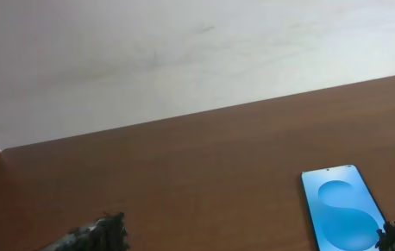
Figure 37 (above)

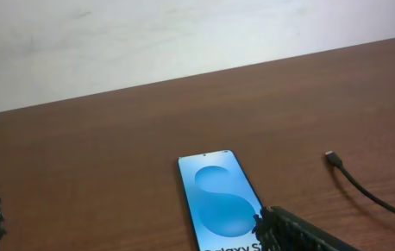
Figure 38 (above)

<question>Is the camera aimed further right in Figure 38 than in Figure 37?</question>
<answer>yes</answer>
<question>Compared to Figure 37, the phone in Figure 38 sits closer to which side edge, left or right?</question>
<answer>left</answer>
